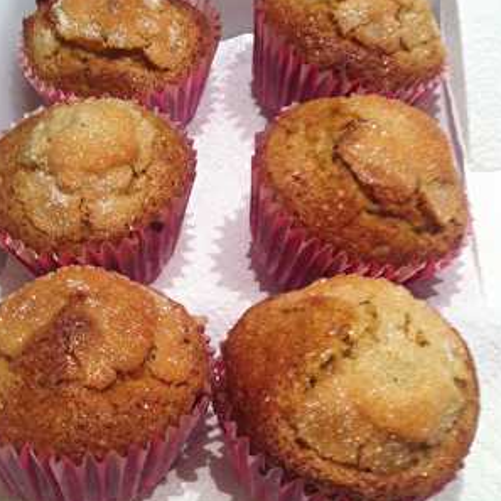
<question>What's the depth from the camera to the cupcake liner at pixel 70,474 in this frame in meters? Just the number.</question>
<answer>0.393</answer>
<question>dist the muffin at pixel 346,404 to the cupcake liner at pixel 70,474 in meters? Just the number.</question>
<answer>0.079</answer>
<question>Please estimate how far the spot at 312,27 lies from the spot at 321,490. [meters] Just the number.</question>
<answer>0.176</answer>
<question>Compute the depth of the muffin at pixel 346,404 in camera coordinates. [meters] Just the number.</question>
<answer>0.389</answer>
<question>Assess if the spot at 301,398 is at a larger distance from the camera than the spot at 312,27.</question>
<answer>Nope</answer>
